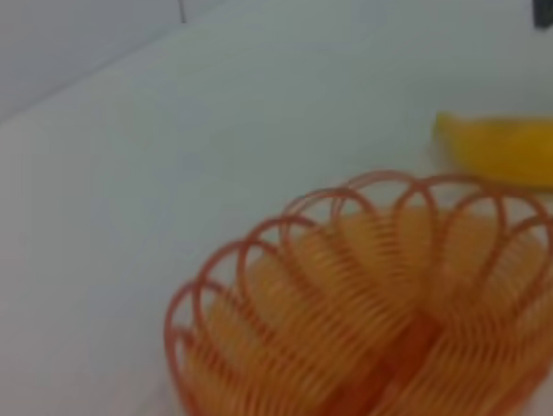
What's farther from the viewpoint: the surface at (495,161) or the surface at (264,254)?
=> the surface at (495,161)
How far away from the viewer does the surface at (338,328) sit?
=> 33.0cm
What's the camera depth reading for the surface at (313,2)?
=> 75.3cm
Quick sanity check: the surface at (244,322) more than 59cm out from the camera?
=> no
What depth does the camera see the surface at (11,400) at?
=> 34.2cm
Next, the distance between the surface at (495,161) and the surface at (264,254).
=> 16.9cm
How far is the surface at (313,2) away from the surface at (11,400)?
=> 51.1cm
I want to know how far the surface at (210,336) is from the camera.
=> 30.6cm
